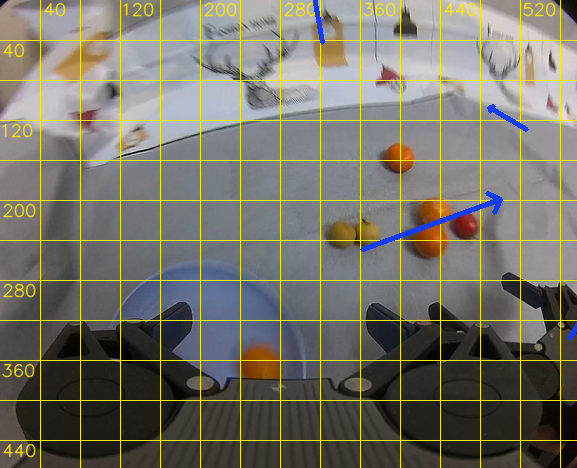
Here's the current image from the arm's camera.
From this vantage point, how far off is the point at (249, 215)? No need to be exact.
12 inches
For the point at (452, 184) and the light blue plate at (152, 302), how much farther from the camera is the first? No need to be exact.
2 inches
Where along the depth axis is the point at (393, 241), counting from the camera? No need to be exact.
11 inches
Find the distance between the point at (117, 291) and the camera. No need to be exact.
11 inches
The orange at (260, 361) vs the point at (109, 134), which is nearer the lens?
the orange at (260, 361)
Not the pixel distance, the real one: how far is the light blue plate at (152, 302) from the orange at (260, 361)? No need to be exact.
5 inches
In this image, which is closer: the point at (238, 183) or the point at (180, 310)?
the point at (180, 310)
